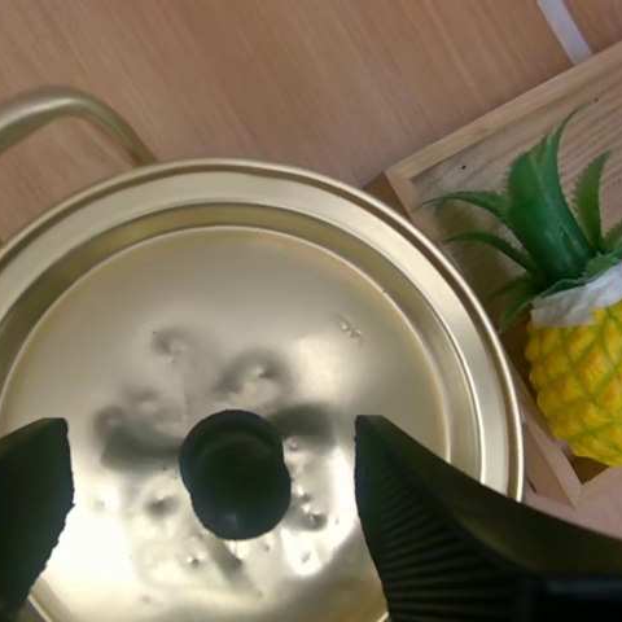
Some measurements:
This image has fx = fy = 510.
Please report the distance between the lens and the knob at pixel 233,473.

11.3 cm.

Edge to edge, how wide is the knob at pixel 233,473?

2.4 cm.

